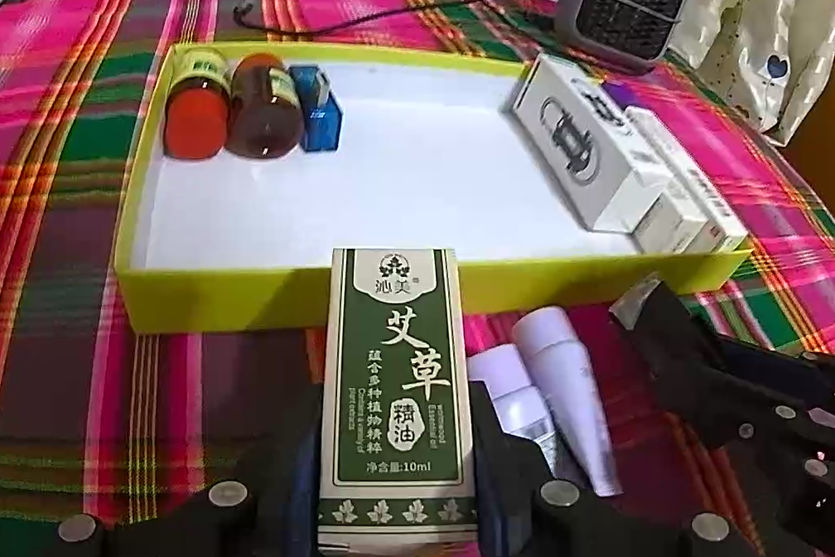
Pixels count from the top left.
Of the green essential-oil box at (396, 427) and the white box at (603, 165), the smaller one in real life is the green essential-oil box.
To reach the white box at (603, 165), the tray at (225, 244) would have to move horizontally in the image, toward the right.
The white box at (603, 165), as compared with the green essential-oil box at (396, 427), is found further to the right in the image.
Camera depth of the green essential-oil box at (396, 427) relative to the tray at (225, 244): closer.
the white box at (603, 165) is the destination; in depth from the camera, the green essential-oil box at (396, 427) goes farther
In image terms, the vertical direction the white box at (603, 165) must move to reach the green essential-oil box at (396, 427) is down.
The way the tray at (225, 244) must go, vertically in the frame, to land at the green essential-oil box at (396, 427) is down.
